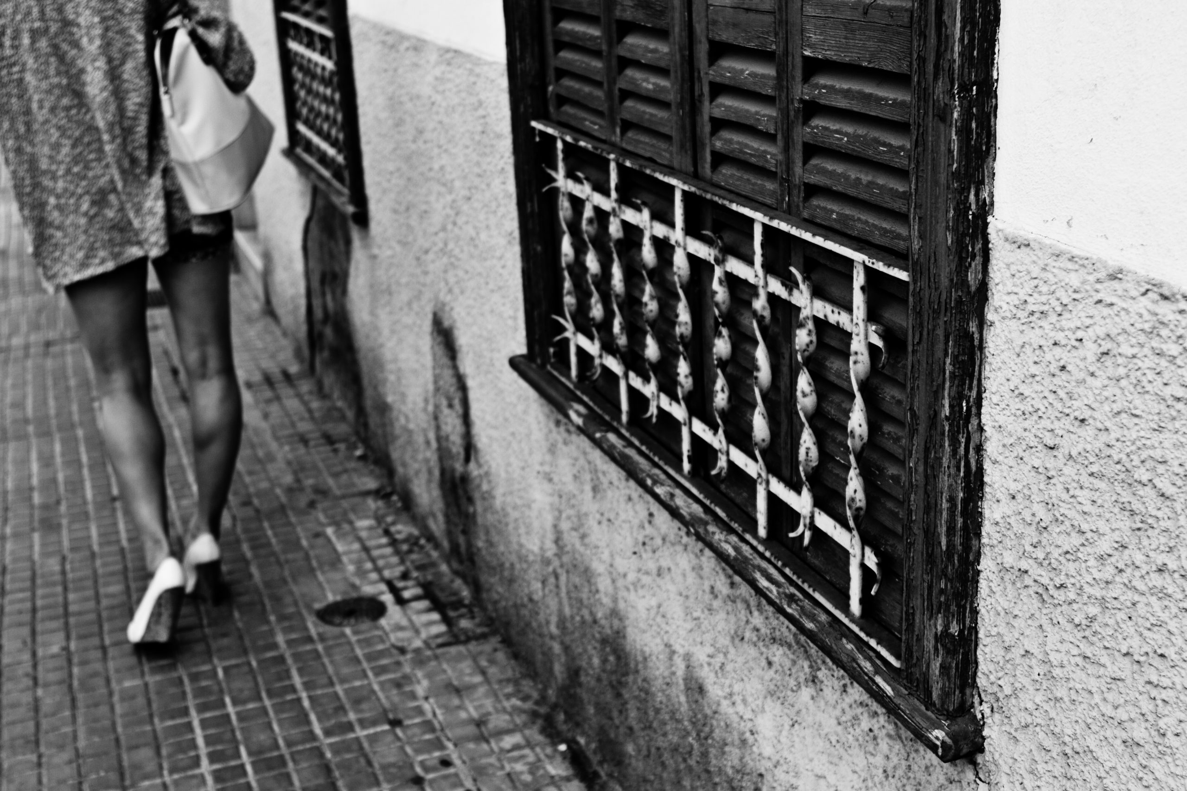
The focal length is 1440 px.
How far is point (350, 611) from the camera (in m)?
4.45
